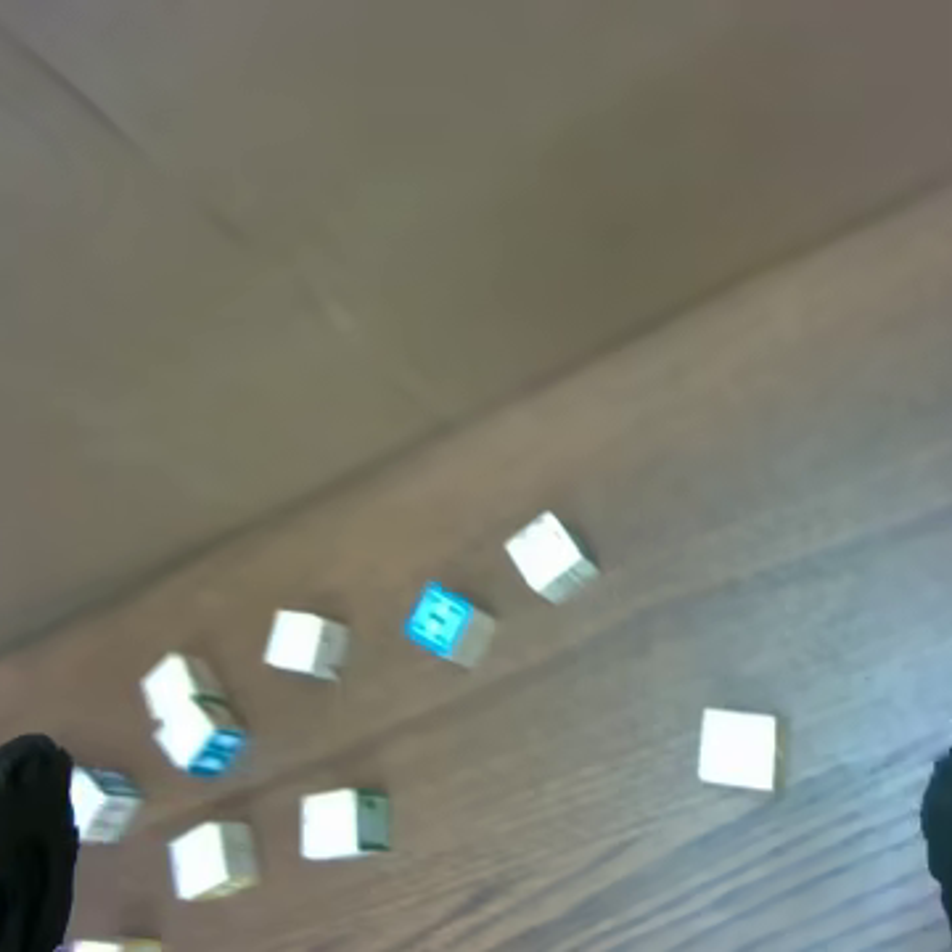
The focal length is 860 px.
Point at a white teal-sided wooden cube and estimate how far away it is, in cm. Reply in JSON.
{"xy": [347, 815], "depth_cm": 43.0}
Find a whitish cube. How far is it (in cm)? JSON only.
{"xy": [212, 855], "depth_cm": 45.6}
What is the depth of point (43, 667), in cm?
62.0
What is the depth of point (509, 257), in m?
0.41
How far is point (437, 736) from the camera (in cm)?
46.0
